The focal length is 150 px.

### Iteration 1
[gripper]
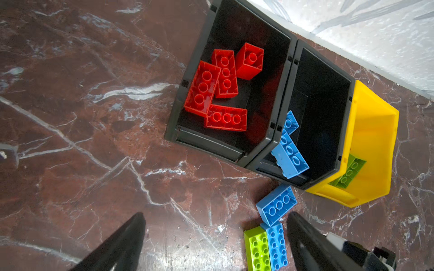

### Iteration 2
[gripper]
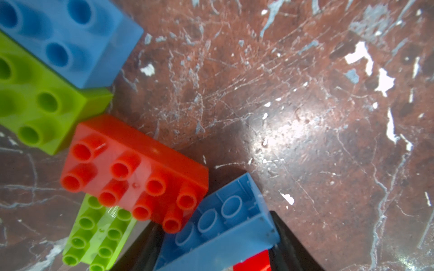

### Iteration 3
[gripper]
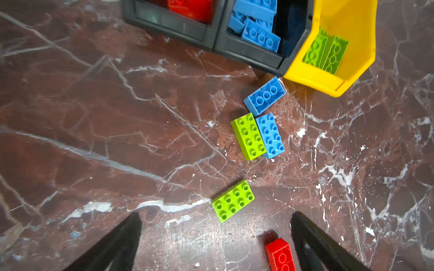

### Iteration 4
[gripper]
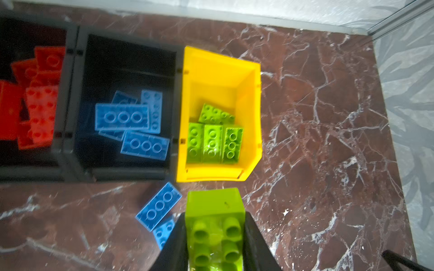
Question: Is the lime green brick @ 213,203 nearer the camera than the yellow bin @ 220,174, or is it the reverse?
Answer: lime green brick

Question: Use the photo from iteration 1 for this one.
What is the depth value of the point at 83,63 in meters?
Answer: 0.197

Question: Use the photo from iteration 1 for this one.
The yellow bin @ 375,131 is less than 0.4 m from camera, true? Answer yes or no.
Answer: yes

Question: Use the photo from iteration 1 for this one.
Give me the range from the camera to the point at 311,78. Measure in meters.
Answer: 0.256

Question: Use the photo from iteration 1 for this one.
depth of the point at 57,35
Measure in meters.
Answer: 0.190

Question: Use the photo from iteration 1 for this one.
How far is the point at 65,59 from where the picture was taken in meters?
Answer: 0.191

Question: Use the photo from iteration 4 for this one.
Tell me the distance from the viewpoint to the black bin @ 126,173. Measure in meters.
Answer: 0.208

